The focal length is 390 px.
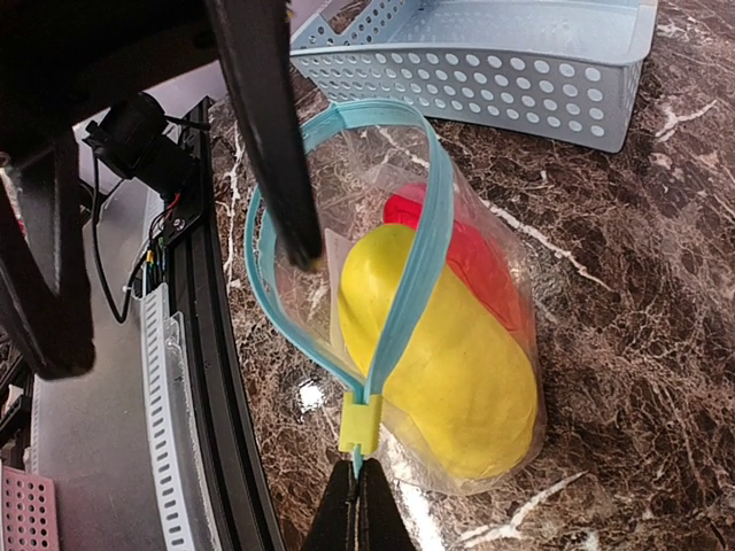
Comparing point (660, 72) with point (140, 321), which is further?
point (140, 321)

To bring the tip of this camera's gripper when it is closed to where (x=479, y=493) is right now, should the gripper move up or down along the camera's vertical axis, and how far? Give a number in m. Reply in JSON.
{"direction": "down", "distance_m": 0.059}

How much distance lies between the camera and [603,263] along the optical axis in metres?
0.190

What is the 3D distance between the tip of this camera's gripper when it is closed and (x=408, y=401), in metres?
0.043

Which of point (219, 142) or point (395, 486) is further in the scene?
point (219, 142)

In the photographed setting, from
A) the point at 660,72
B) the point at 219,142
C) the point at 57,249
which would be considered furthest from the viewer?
the point at 219,142

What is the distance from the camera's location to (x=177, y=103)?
584 millimetres

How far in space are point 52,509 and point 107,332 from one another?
254 mm

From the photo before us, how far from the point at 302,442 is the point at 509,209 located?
19.8 cm

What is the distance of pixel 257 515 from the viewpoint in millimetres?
225

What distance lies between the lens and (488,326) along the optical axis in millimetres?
139

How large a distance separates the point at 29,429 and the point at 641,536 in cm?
77.4

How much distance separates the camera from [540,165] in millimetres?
234

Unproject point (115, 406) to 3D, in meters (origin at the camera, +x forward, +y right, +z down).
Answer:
(0.350, -0.257, 0.139)

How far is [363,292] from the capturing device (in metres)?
0.136

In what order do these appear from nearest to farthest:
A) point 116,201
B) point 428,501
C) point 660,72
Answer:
point 428,501
point 660,72
point 116,201

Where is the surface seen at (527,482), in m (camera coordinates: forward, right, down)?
(0.164, 0.085, 0.102)

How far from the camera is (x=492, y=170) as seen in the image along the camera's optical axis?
25.1cm

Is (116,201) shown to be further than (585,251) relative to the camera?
Yes

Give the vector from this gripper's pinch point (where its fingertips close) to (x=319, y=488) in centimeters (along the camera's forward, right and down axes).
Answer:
(12.2, -2.3, 7.7)

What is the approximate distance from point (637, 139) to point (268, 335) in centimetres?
29.7

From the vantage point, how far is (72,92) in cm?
7.6

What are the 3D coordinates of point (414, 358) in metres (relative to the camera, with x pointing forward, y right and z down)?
(0.128, 0.019, 0.027)

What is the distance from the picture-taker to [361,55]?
0.257 meters

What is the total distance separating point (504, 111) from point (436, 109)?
0.196 feet

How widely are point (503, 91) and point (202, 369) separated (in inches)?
12.12

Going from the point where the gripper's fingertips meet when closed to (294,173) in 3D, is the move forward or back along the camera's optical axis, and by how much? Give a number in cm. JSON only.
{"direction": "back", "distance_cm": 4.0}
